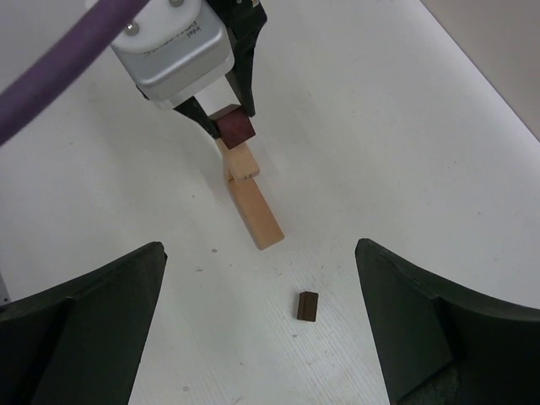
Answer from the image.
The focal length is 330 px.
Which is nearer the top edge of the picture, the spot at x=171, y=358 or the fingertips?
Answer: The fingertips
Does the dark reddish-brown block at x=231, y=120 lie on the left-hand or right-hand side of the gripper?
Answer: Left
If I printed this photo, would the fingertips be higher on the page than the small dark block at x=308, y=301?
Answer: Yes
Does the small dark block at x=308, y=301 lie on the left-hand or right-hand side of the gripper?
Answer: Right
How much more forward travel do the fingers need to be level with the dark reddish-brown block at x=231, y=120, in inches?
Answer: 6.3in
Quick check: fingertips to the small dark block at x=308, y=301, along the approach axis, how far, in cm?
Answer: 6.6cm
